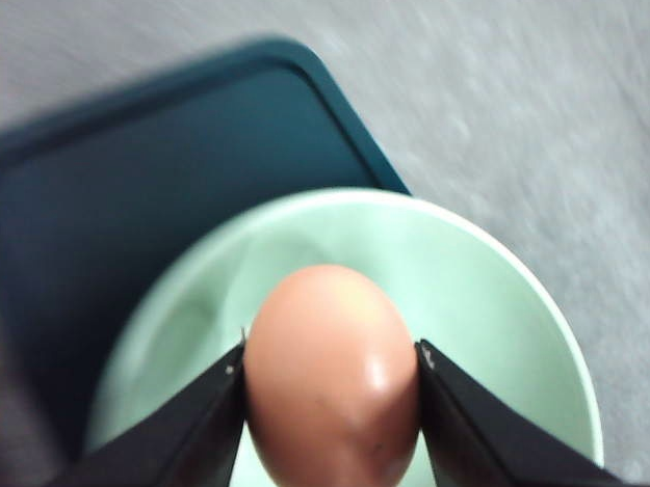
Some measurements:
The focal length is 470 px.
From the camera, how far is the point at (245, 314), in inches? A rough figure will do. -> 6 in
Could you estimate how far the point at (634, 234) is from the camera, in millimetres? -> 247 mm
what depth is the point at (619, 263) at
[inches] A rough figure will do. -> 9 in
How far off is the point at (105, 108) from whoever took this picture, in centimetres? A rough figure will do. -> 20 cm
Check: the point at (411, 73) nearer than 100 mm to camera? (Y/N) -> N
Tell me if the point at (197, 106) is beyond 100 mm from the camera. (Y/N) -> Y
